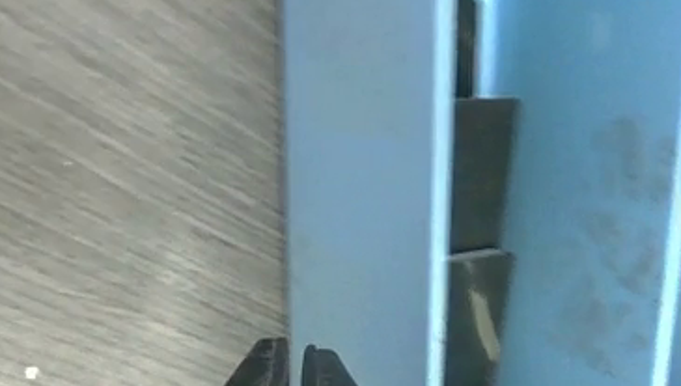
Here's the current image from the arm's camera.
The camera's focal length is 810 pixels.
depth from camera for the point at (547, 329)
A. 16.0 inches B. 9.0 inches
B.
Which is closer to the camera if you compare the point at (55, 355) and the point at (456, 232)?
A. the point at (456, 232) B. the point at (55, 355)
B.
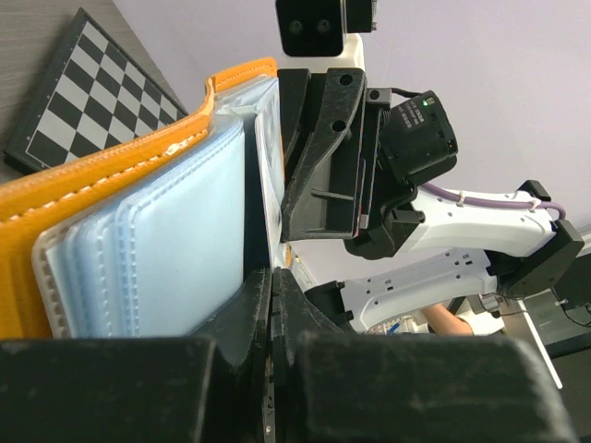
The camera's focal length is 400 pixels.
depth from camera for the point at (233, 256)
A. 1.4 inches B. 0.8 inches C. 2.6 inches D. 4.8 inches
D.
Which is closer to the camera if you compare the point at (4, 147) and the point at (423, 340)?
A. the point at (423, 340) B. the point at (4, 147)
A.
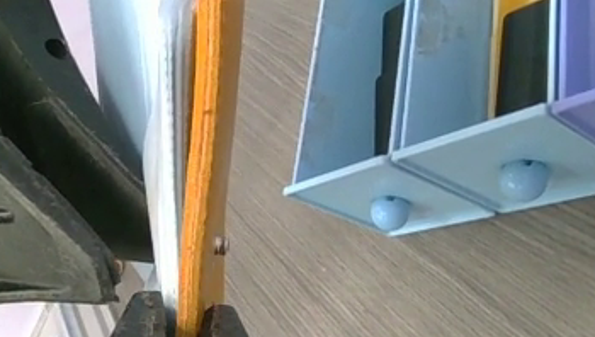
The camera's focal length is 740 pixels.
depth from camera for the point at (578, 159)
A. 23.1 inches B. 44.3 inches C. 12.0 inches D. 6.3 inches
C.
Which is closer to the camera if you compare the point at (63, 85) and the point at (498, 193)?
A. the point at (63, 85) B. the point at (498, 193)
A.
